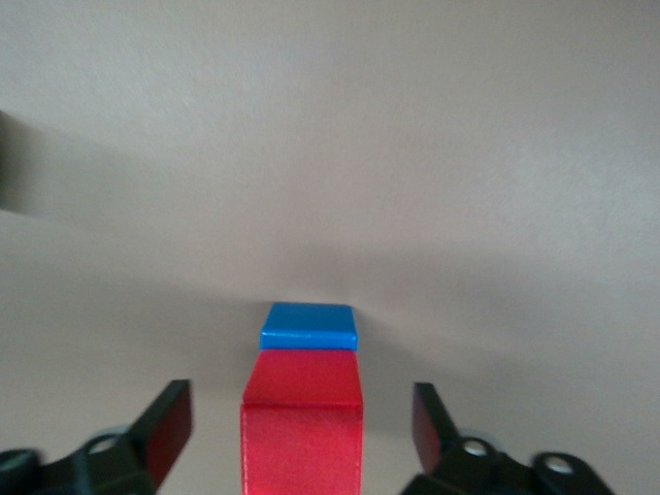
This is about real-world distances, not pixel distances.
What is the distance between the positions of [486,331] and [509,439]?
0.260 ft

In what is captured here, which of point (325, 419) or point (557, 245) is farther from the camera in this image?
point (557, 245)

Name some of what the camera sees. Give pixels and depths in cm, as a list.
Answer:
- blue block (307, 325): 20.9 cm
- red block (301, 423): 14.8 cm

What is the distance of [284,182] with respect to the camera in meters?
0.231

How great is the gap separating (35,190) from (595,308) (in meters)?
0.346

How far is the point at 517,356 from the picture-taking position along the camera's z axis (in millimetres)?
253

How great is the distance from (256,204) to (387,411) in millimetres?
156

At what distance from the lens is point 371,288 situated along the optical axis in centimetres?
24.3

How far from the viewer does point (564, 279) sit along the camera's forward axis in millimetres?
245

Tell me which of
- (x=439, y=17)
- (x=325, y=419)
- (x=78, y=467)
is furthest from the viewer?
(x=439, y=17)

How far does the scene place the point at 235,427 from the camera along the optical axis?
257 mm

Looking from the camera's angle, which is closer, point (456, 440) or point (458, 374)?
point (456, 440)

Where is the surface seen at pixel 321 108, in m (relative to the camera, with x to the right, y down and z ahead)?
(-0.006, -0.079, 0.225)

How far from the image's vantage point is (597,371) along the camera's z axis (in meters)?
0.256

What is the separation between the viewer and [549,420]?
10.30 inches

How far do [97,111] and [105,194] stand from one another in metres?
0.046

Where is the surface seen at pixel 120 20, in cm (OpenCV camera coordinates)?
(-11.6, -12.5, 21.5)

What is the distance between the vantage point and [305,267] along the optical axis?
9.45 inches
